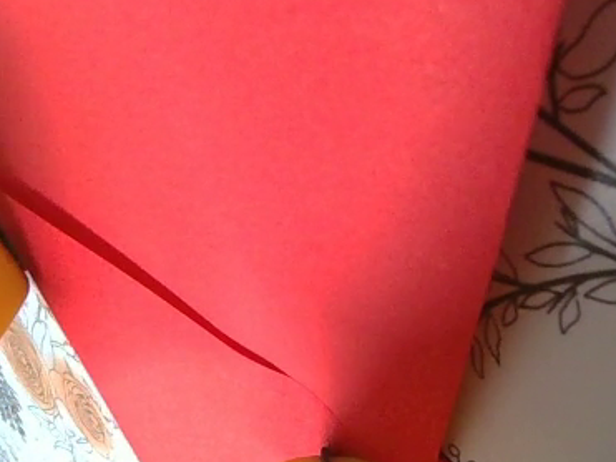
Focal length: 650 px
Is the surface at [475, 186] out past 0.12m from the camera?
no
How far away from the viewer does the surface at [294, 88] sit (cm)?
approximately 6.7cm
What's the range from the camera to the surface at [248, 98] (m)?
approximately 0.072m
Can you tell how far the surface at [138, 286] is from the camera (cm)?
approximately 10.5cm
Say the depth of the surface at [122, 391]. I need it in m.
approximately 0.129m
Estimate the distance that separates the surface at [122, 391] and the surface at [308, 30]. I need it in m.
approximately 0.092m
